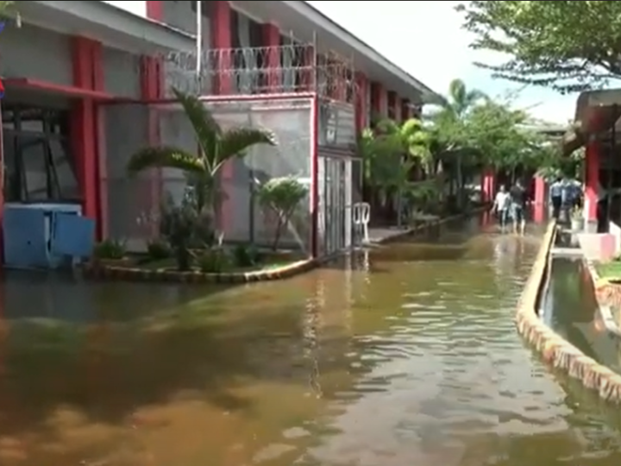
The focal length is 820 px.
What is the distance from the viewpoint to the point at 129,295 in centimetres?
1178

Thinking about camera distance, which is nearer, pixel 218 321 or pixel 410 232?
pixel 218 321

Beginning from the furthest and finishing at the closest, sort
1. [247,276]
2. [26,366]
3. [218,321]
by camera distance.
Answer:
[247,276]
[218,321]
[26,366]

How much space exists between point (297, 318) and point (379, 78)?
953 inches

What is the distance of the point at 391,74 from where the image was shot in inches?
1266

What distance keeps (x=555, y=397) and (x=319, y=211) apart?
990cm

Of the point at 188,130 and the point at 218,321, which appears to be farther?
the point at 188,130

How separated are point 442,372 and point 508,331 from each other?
6.71ft

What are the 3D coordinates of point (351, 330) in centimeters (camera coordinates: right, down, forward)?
(46, 109, 919)

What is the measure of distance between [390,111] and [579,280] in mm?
24001

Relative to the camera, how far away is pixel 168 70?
1893cm

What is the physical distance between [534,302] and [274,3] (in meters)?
13.4

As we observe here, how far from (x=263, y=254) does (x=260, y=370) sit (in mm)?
8458

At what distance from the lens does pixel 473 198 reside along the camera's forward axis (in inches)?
1568

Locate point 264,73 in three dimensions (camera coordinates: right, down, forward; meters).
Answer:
(-1.03, -3.57, 18.53)

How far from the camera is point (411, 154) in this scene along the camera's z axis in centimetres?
2748

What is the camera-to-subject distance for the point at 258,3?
21321mm

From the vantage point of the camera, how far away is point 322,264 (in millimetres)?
15485

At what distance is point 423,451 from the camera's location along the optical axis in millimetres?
5272

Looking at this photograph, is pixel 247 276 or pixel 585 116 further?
pixel 585 116

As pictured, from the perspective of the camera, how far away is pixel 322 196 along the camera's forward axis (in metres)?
16.2

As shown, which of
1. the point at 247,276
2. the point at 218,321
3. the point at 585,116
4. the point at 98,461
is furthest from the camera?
the point at 585,116

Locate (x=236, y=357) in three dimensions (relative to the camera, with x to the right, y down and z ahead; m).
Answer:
(-0.71, 1.19, 7.92)
